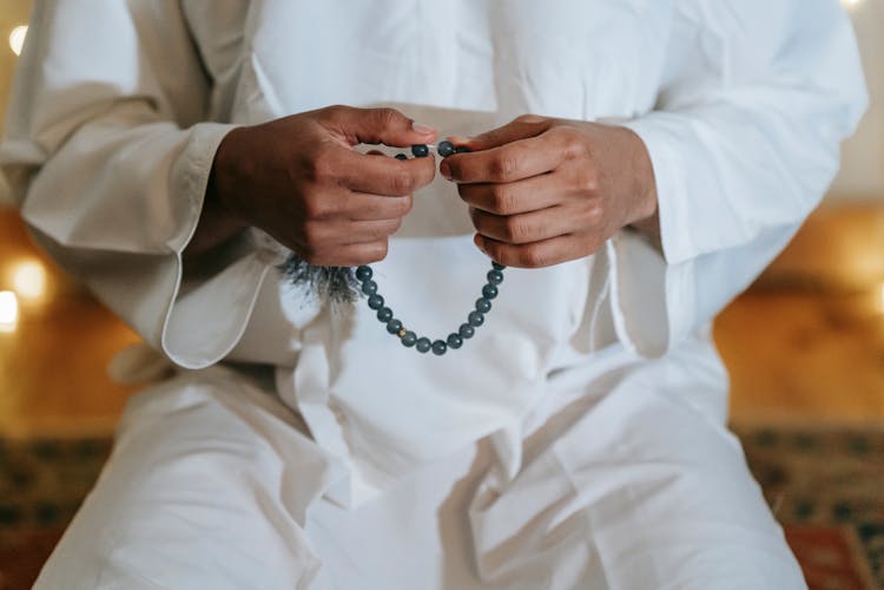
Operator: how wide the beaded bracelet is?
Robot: 7.3 cm
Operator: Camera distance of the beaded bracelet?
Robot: 82.2 cm
